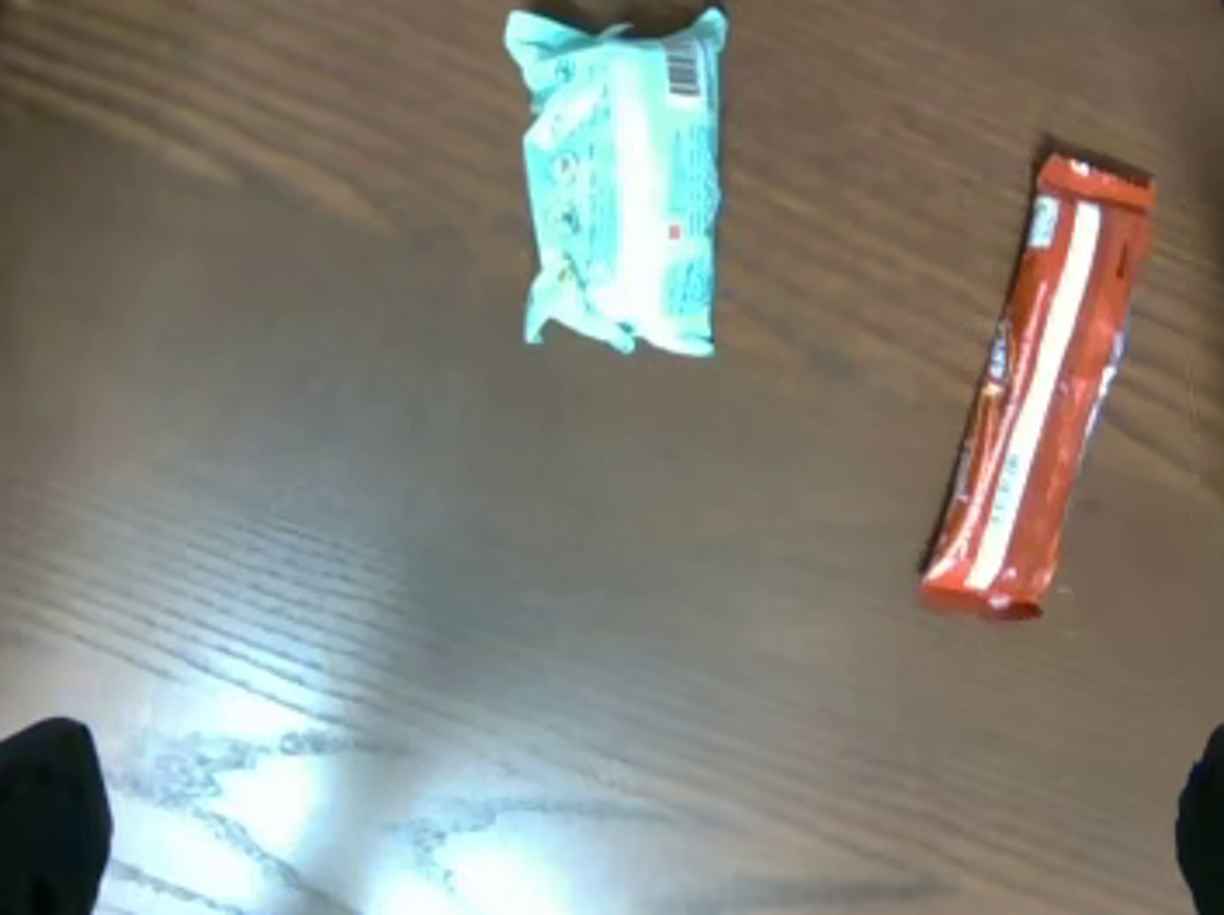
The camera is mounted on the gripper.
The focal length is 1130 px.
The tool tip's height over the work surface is 33.3 centimetres.
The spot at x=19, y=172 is 0.0 centimetres above the work surface.
